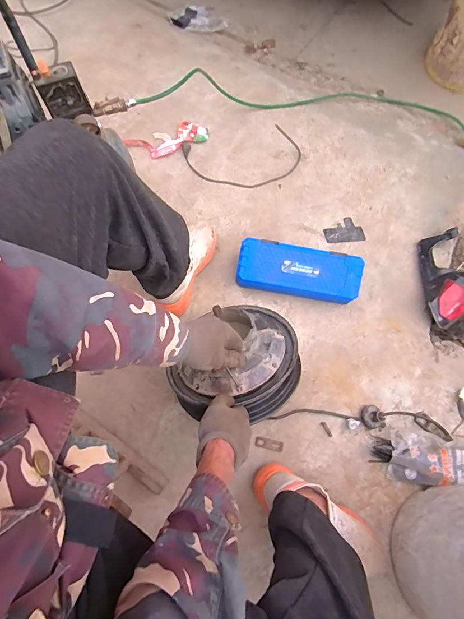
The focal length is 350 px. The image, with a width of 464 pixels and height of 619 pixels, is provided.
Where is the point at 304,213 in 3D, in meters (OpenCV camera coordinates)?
(0.214, -0.283, 1.022)

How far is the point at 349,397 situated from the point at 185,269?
1.570 feet

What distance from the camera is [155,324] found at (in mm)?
443

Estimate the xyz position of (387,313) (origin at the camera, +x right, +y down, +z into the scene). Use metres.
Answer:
(0.407, 0.011, 0.908)

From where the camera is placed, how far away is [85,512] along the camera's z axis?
32.3 cm

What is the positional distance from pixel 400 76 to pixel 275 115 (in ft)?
1.802

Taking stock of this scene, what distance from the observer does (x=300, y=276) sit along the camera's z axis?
84.5cm

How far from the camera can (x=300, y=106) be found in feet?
3.897

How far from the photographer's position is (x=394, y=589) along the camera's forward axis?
69.4 cm

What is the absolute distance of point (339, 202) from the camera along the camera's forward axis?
1.044m

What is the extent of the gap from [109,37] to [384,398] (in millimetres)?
1455

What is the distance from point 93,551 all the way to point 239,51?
5.189 ft

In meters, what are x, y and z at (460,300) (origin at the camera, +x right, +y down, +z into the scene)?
(0.604, -0.023, 0.917)

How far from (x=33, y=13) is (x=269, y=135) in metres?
0.982

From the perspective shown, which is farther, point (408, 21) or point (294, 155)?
point (408, 21)

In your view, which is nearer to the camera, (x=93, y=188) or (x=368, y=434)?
(x=93, y=188)

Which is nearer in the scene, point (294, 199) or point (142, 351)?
point (142, 351)

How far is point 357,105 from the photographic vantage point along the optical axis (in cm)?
124.3

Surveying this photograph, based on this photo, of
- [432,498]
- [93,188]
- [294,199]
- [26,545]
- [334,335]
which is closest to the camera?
[26,545]

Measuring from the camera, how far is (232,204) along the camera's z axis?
100.6cm

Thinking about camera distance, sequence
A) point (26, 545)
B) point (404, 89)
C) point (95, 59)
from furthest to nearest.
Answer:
point (404, 89) > point (95, 59) > point (26, 545)

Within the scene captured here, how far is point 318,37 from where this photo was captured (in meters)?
1.346

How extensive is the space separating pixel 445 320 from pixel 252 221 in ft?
1.896
